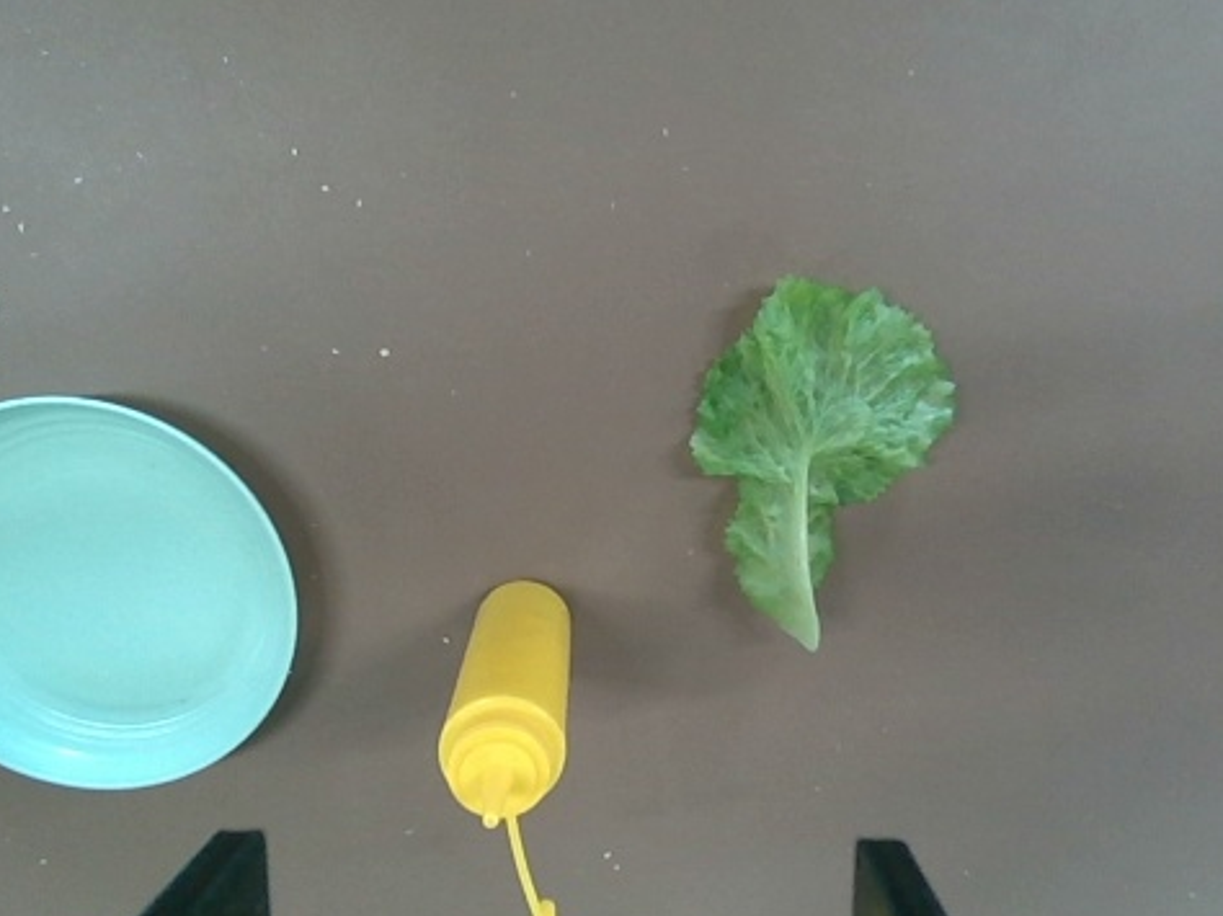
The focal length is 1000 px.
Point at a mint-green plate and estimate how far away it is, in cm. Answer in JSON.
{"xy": [81, 597], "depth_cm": 48.8}
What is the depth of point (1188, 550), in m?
0.512
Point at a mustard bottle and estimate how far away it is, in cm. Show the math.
Position in the image: (507, 718)
Edge pixels: (439, 754), (562, 761)
Size in pixels = sqrt((562 - 439)^2 + (761 - 754)^2) = 123 px
Real size: about 4.5 cm
Depth = focal length * real size / size in pixels = 1000 * 4.5 / 123 = 36.6 cm
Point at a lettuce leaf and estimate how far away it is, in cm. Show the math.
Position in the image: (832, 396)
Edge pixels: (733, 558), (886, 301)
Size in pixels = sqrt((886 - 733)^2 + (558 - 301)^2) = 299 px
Real size: about 14.1 cm
Depth = focal length * real size / size in pixels = 1000 * 14.1 / 299 = 47.2 cm
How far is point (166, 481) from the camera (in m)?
0.471
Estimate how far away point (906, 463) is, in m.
0.477
